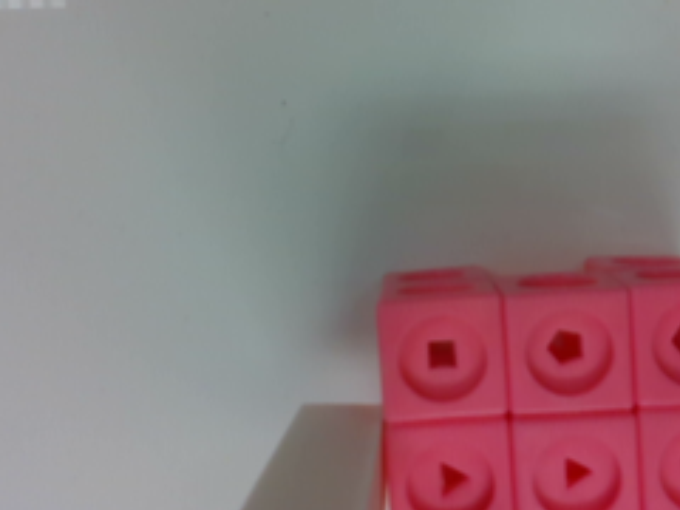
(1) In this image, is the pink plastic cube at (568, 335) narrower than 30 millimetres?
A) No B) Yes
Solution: B)
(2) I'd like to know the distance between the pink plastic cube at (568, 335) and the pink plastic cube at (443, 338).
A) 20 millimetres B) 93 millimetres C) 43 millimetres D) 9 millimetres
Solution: A)
